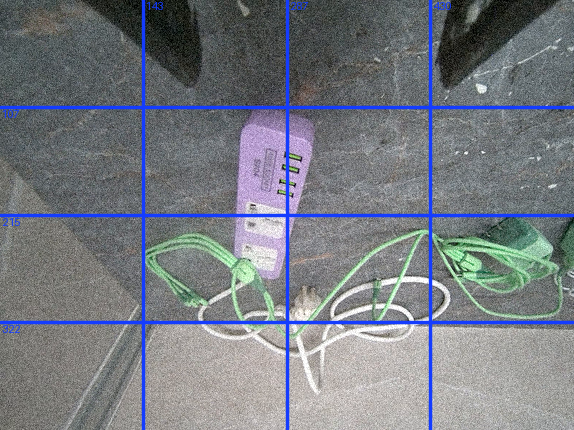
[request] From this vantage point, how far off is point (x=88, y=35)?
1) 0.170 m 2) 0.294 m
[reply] 1)
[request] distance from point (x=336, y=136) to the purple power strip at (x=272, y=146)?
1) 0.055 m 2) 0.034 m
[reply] 1)
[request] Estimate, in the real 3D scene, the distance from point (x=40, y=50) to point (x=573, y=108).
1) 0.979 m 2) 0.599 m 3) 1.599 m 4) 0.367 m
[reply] 4)
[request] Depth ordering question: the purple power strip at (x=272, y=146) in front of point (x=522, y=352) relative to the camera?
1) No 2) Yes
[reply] 2)
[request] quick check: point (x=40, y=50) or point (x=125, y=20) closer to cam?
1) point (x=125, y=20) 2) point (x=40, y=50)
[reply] 1)
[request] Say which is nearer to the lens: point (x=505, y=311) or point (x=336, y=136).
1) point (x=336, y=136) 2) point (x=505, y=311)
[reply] 1)
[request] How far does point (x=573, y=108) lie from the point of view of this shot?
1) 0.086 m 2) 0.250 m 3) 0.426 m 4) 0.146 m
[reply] 4)
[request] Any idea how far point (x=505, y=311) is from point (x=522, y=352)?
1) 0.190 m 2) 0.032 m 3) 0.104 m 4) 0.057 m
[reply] 3)
